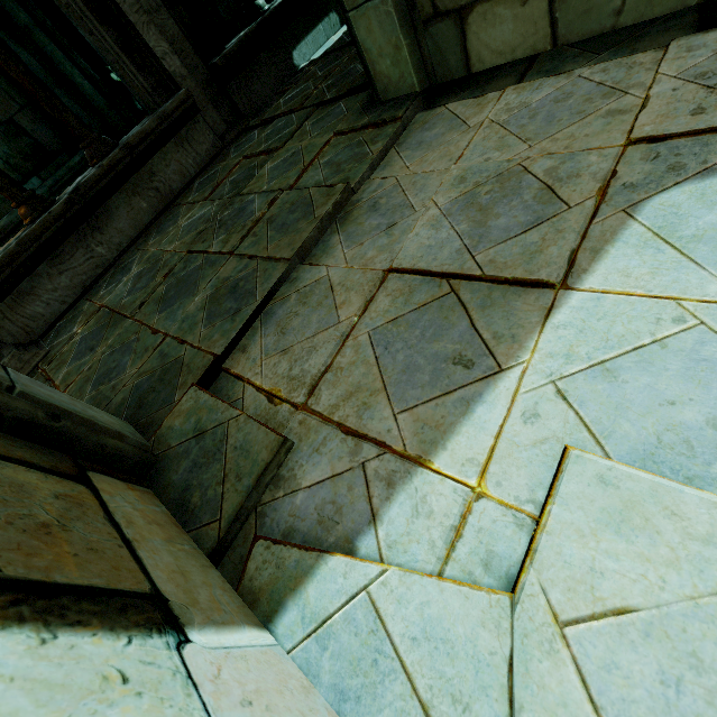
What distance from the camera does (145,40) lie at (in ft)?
13.6

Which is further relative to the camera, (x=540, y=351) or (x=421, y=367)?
(x=421, y=367)

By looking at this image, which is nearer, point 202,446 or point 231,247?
point 202,446

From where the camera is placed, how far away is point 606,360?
1227mm

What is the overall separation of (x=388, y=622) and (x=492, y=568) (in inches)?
13.1

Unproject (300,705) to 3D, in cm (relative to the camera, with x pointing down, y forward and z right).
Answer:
(86, 89, -15)

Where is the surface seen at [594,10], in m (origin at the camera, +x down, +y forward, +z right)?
(-2.06, 2.13, 1.40)

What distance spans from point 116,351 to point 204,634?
2668 mm

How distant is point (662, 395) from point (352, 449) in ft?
3.44

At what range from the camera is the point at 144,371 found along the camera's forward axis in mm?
2536

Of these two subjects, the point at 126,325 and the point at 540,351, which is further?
the point at 126,325

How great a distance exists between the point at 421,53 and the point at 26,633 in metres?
3.69

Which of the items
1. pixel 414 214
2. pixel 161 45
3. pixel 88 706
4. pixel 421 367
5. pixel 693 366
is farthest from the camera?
pixel 161 45

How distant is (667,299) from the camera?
126 cm

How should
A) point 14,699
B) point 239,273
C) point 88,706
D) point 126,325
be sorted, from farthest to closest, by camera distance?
1. point 126,325
2. point 239,273
3. point 88,706
4. point 14,699

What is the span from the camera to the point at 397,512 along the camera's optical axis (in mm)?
1232

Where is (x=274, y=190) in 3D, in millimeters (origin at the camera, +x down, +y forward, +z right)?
(-1503, 3213, -752)

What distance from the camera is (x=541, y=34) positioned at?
7.66 ft

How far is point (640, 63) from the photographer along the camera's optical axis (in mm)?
2012

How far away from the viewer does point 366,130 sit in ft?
10.3

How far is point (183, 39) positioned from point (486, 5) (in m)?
3.99

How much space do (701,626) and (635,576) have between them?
0.42ft

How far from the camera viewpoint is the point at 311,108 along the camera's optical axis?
13.6 ft
